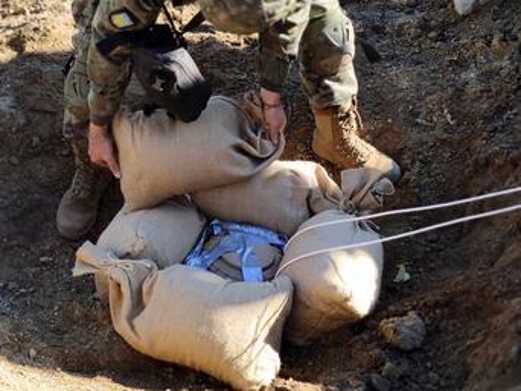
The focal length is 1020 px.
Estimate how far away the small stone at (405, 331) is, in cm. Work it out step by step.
Edge pixels: (379, 330), (426, 330)
True span ≈ 13.4 cm
Span in pixels = 426 - 379 = 47 px
Depth = focal length · true span / span in pixels = 1020 · 13.4 / 47 = 290.8 cm
